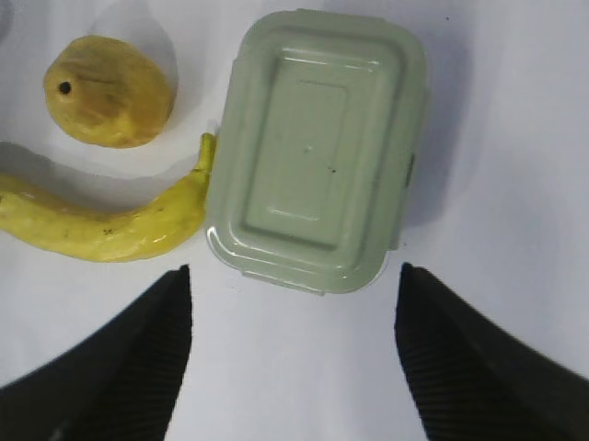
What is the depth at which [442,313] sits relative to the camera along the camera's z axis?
0.092m

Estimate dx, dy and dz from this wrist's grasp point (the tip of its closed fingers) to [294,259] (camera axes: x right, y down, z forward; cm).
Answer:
(0.0, 0.4, 11.5)

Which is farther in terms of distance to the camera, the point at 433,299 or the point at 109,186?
the point at 109,186

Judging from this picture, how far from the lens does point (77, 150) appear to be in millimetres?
331

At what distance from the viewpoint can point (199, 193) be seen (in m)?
0.279

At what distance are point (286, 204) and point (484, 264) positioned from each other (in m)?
0.126

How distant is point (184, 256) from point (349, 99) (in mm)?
163

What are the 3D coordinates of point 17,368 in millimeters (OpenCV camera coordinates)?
(-217, 129, 355)

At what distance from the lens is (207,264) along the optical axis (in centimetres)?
31.1

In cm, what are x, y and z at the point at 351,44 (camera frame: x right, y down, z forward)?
(2.7, -8.0, 22.6)

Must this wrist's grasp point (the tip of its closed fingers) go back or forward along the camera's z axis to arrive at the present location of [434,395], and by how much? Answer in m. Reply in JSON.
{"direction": "back", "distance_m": 0.025}

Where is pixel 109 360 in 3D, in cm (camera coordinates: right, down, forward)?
(-3.2, 2.6, 7.7)

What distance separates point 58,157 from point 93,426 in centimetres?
31.5

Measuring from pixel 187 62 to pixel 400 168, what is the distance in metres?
0.169

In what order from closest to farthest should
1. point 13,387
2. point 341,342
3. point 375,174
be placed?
point 13,387, point 375,174, point 341,342

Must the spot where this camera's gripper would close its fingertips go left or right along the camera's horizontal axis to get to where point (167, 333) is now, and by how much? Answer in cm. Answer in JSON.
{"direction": "left", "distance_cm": 2.7}

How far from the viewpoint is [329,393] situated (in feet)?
0.969

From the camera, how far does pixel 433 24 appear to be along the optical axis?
274 mm

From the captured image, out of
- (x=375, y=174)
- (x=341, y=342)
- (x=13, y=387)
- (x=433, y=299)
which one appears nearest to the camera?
(x=13, y=387)

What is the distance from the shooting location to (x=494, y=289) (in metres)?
0.268

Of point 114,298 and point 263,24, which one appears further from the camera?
point 114,298

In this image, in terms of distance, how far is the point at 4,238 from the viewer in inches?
13.81

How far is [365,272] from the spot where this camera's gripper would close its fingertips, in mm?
116

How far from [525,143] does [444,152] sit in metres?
0.044

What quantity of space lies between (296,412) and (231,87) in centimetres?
21.2

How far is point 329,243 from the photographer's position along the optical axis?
23.1 centimetres

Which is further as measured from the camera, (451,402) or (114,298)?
(114,298)
